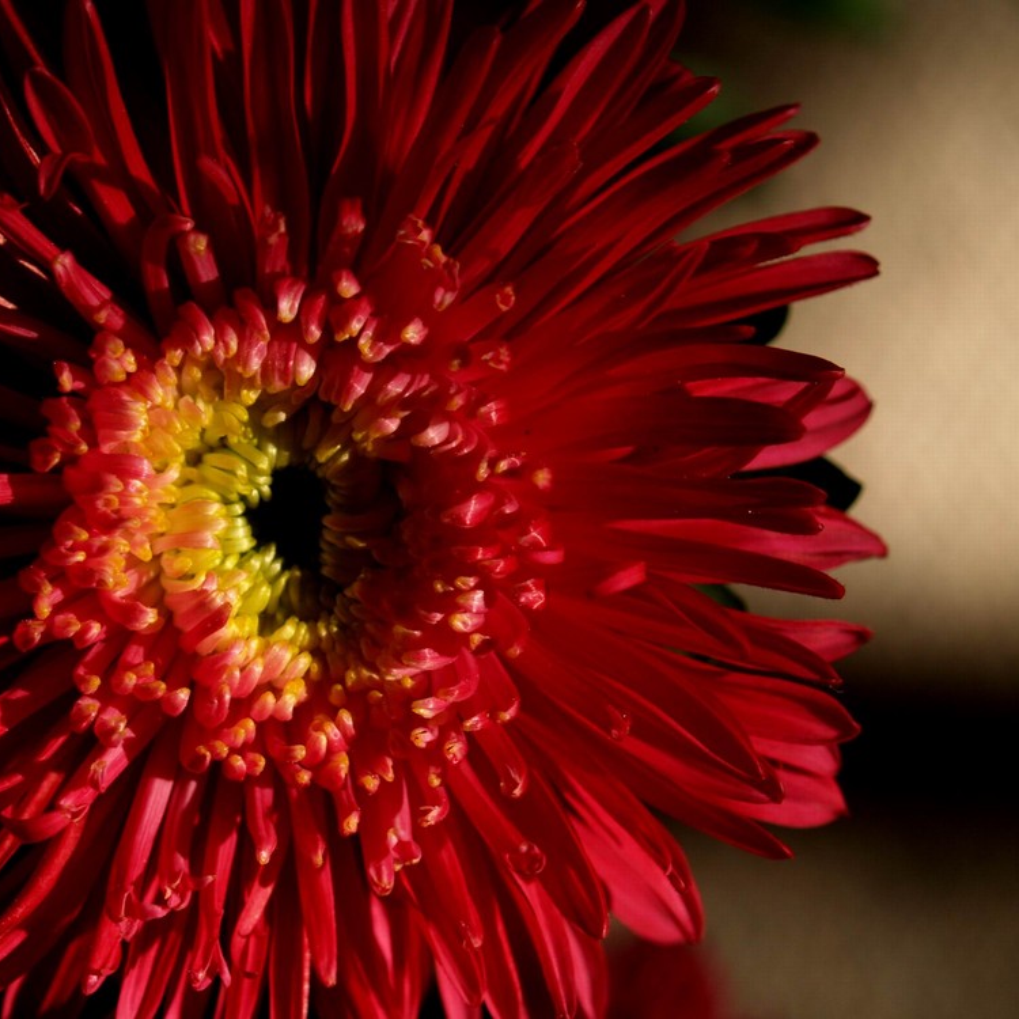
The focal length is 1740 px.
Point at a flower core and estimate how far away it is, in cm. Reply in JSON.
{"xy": [233, 586], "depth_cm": 13.1}
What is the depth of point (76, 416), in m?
0.12
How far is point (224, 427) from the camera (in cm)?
12.7
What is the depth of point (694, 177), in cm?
11.4
